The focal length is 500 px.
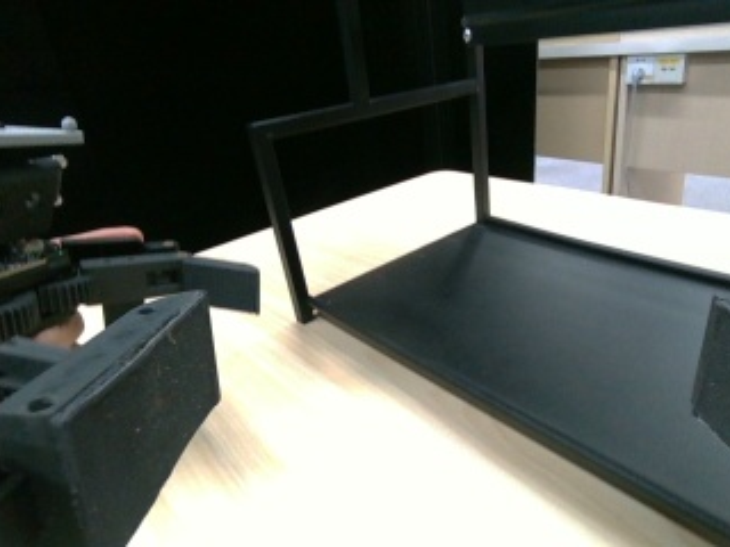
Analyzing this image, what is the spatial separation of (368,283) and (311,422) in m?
0.13

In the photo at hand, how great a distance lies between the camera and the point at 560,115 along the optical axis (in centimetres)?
161.6

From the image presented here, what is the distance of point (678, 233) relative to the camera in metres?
0.40

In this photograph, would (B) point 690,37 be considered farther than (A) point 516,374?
Yes

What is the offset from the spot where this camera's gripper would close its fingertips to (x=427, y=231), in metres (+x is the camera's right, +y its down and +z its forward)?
(0.043, -0.047, 0.365)

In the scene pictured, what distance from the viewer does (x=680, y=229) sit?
0.40 meters

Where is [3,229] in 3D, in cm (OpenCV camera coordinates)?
(-13.3, -1.6, 19.4)

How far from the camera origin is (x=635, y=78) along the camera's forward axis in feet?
4.54

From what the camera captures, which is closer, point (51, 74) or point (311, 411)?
point (311, 411)

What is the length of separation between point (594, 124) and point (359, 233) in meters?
1.36

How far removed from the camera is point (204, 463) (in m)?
0.25

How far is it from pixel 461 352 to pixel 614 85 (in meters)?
1.49

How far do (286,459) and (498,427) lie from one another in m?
0.10

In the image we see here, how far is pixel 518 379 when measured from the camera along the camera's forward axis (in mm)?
249

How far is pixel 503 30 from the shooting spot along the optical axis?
1.130ft

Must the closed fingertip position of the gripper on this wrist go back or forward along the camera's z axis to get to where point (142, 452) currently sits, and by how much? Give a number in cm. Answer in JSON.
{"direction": "back", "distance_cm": 4.0}

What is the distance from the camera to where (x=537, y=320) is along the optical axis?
0.29 metres

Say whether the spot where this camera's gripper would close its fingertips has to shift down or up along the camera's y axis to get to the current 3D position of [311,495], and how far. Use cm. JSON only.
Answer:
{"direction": "down", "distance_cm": 9.1}

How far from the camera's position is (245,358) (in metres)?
0.33

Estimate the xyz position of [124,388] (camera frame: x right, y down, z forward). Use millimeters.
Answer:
(-31, 15, 67)

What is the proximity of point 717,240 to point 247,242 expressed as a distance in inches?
16.93

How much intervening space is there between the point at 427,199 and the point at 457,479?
39.6 cm

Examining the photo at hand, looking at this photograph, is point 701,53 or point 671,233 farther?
point 701,53

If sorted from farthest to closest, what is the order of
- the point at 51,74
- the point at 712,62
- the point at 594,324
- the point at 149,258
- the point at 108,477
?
the point at 712,62, the point at 51,74, the point at 594,324, the point at 149,258, the point at 108,477

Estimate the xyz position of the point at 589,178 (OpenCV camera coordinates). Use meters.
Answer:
(0.783, -0.329, 1.663)

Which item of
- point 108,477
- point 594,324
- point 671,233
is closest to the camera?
point 108,477

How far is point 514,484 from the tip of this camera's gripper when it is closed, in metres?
0.13
